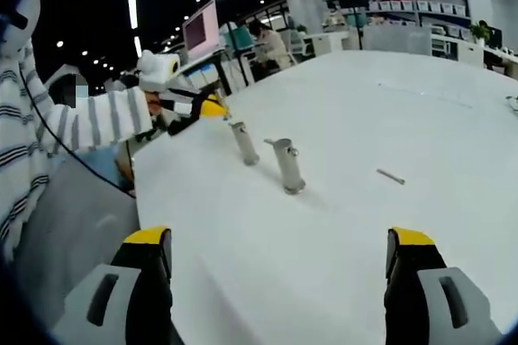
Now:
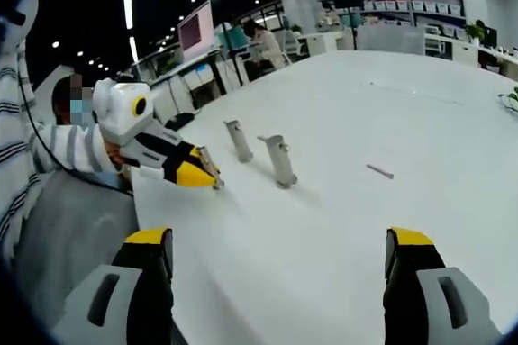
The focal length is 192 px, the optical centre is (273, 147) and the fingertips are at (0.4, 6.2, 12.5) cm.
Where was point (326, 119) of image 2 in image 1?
[334, 121]
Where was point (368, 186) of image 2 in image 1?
[377, 190]
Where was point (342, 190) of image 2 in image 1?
[351, 195]
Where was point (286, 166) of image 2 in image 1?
[293, 171]
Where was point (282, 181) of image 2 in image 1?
[289, 186]
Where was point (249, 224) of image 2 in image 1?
[255, 230]
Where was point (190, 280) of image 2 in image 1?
[190, 282]
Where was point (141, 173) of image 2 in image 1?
[145, 173]
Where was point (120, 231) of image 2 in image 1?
[121, 232]
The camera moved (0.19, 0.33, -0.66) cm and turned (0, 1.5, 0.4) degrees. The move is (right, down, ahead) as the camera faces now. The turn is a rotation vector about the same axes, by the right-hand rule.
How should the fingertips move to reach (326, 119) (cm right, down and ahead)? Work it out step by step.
In image 1: (334, 121)
Lens distortion: small
With the camera's turn undone = (334, 121) rotated by (0, -1.5, -0.4) degrees = (328, 121)
Shift in x = 328 − 326 = 2 px, too small to triangulate
Estimated depth ≈ 34.3 cm
Right of the camera ≈ 9.9 cm
Down from the camera ≈ -5.1 cm
From the fingertips = (right, down, depth) − fingertips = (9.9, -5.1, 34.3) − (0.4, 6.2, 12.5) = (9.5, -11.3, 21.8) cm
Is that point where the fingertips would close? no
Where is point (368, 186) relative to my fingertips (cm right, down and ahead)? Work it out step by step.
In image 1: (377, 190)
Lens distortion: too large to triangulate
Estimated depth ≈ 19.4 cm
Right of the camera ≈ 10.8 cm
Down from the camera ≈ 4.4 cm
From the fingertips = (right, down, depth) − fingertips = (10.8, 4.4, 19.4) − (0.4, 6.2, 12.5) = (10.4, -1.8, 6.9) cm
Is that point where the fingertips would close? no
